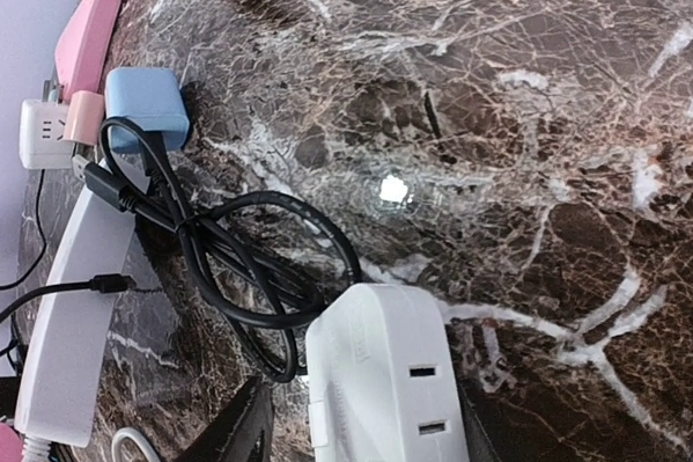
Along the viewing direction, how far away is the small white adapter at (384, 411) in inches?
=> 3.3 in
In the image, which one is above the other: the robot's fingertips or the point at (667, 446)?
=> the robot's fingertips
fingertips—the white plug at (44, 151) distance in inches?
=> 13.6 in
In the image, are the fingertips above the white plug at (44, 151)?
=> no
